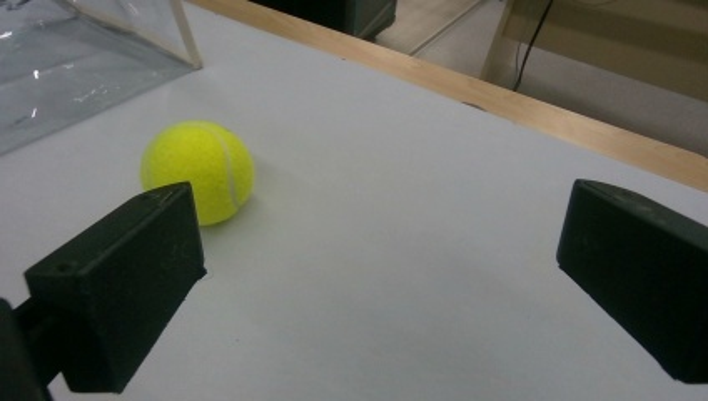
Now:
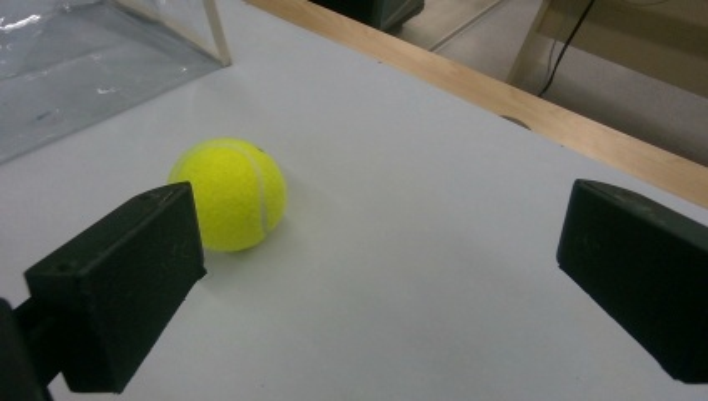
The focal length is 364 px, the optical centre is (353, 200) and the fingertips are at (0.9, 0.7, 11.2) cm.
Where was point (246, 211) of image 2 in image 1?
[215, 182]
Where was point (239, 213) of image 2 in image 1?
[208, 184]
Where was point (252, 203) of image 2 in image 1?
[221, 174]
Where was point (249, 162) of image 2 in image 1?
[216, 139]
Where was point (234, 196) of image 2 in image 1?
[203, 168]
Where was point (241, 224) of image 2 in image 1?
[211, 195]
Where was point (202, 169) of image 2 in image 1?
[173, 145]
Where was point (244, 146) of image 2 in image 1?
[212, 126]
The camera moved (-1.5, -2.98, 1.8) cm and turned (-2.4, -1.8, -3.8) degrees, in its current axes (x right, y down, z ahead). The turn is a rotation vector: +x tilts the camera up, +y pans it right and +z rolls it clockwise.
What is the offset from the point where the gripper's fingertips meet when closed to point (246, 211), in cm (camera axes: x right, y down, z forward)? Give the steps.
Match in image 1: (215, 182)
Lens distortion: small
With the camera's turn undone = (215, 182) rotated by (2.4, 1.8, 3.8) degrees = (229, 158)
Shift in y = 158 - 211 = -53 px
Pixels from centre = 158 - 200 = -42 px
Depth = (focal length × move down - pixels from centre × move ahead) / shift = (364 × (-2.98) - (-42) × 1.8) / (-53) = (-1084.72 - (-75.6)) / (-53) = -1009.12 / (-53) = 19.0 cm
Right of the camera = (x - centre x) × depth / focal length = (246 - 353) × 19.0 / 364 = -5.6 cm
Down from the camera = (y - centre y) × depth / focal length = (211 - 200) × 19.0 / 364 = 0.6 cm
Offset = (right, down, depth) - fingertips = (-5.6, 0.6, 19.0) - (0.9, 0.7, 11.2) = (-6.5, -0.1, 7.8) cm
Would the fingertips close on that exact spot? no
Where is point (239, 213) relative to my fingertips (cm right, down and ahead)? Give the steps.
Match in image 1: (208, 184)
Lens distortion: small
With the camera's turn undone = (208, 184) rotated by (2.4, 1.8, 3.8) degrees = (223, 160)
Shift in y = 160 - 213 = -53 px
Pixels from centre = 160 - 200 = -40 px
Depth = (focal length × move down - pixels from centre × move ahead) / shift = (364 × (-2.98) - (-40) × 1.8) / (-53) = (-1084.72 - (-72)) / (-53) = -1012.72 / (-53) = 19.1 cm
Right of the camera = (x - centre x) × depth / focal length = (239 - 353) × 19.1 / 364 = -6.0 cm
Down from the camera = (y - centre y) × depth / focal length = (213 - 200) × 19.1 / 364 = 0.7 cm
Offset = (right, down, depth) - fingertips = (-6.0, 0.7, 19.1) - (0.9, 0.7, 11.2) = (-6.9, 0.0, 7.9) cm
Would the fingertips close on that exact spot? no
